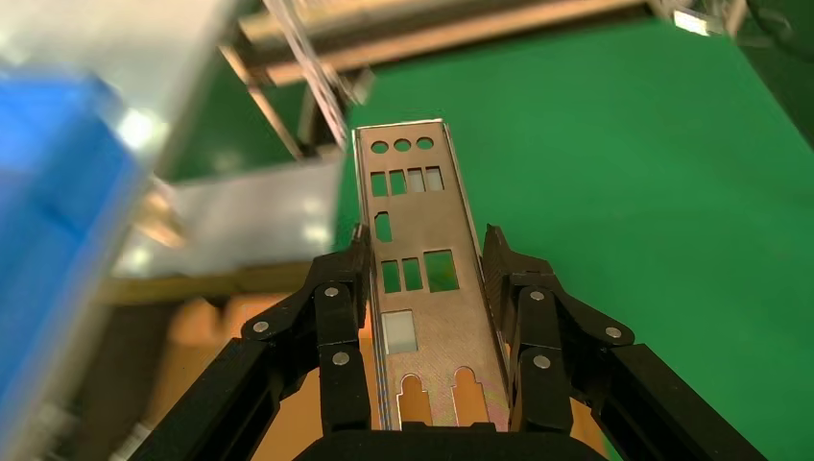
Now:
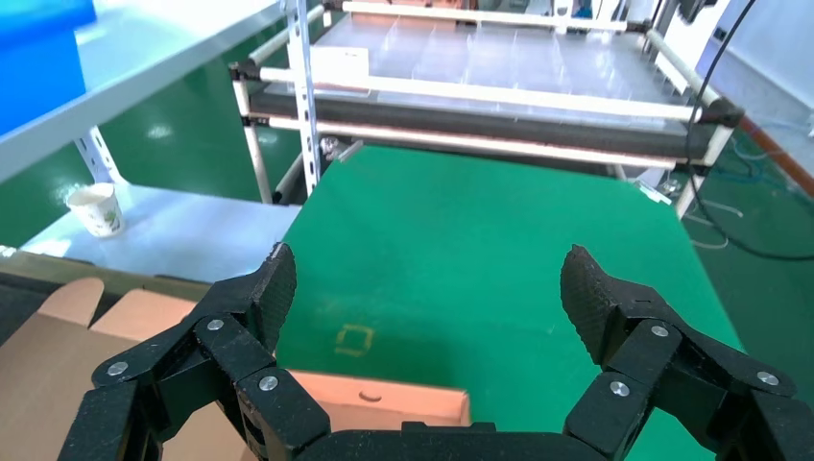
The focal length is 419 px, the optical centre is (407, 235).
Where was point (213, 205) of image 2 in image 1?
[255, 183]
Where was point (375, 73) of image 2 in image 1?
out of view
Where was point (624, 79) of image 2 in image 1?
out of view
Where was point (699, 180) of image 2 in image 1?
out of view
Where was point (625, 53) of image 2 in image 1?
out of view
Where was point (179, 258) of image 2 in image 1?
[248, 244]
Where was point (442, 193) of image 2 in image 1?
[472, 104]
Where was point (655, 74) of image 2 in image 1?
out of view
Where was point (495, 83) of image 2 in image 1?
out of view
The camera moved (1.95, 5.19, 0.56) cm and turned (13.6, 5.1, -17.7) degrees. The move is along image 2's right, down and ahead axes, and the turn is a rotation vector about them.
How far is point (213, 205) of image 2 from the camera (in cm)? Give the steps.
Same point in image 1: (255, 183)
Lens distortion: small
With the camera's turn undone = (255, 183) rotated by (-13.6, -5.1, 17.7) degrees = (223, 231)
Disparity in y = 231 − 205 = 26 px
Pixels from centre = 231 − 235 = -4 px
Depth = (focal length × move down − pixels from centre × move ahead) / disparity = (419 × 5.19 − (-4) × 0.56) / 26 = (2174.61 − (-2.24)) / 26 = 2176.85 / 26 = 83.7 cm
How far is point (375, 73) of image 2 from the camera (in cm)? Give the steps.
Same point in image 1: out of view, so can't triangulate
Estimated depth ≈ 105.6 cm
